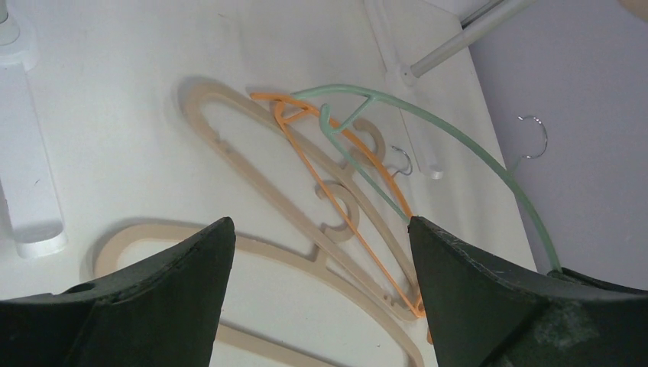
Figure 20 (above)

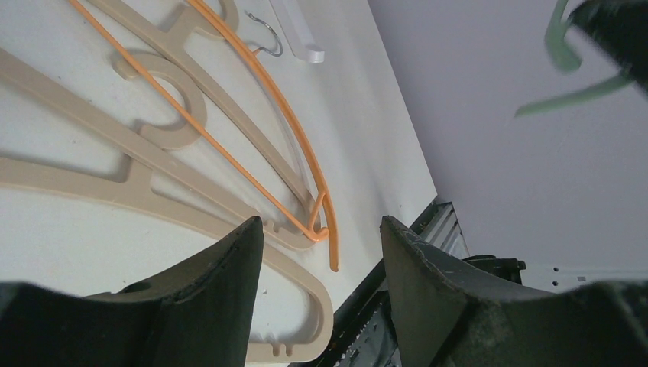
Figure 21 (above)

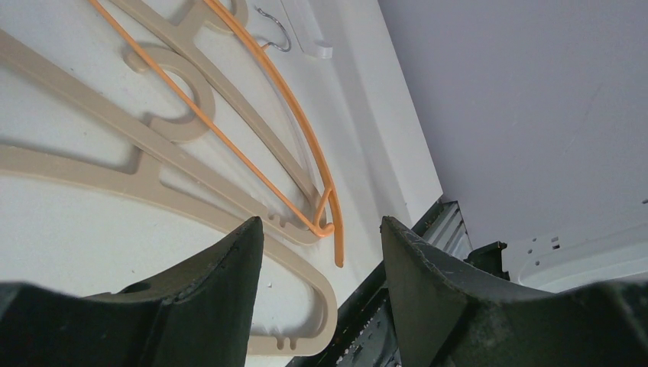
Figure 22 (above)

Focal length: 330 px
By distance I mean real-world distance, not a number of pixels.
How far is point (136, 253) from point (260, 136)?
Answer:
The distance from point (136, 253) to point (260, 136) is 15.9 centimetres.
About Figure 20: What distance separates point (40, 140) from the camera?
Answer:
The camera is separated from point (40, 140) by 26.6 centimetres.
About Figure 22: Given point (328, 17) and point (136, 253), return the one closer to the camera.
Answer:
Of the two, point (328, 17) and point (136, 253), the one nearest the camera is point (136, 253).
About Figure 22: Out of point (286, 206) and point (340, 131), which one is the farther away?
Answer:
Ranking point (286, 206) and point (340, 131) by depth, the farther comes out as point (340, 131).
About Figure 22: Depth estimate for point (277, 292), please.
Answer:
The depth of point (277, 292) is 30.5 centimetres.
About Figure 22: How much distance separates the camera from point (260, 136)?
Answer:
The distance from the camera to point (260, 136) is 33.1 centimetres.
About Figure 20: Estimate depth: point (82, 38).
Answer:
The z-distance from the camera to point (82, 38) is 31.8 centimetres.
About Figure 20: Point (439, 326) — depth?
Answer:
Point (439, 326) appears at a camera distance of 11.1 centimetres.
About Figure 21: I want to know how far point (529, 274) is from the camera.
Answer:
The z-distance from the camera to point (529, 274) is 40.8 centimetres.
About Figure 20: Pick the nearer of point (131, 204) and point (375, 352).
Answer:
For point (131, 204) versus point (375, 352), closer to the camera is point (131, 204).
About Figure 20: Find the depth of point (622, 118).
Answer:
Seen from the camera, point (622, 118) lies at a depth of 64.8 centimetres.
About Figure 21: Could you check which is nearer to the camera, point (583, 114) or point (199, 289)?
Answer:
Of point (199, 289) and point (583, 114), the one nearer the lens is point (199, 289).
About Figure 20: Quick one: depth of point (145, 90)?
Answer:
In camera coordinates, point (145, 90) has a depth of 34.1 centimetres.
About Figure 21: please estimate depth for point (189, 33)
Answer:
Point (189, 33) sits 29.8 centimetres from the camera.
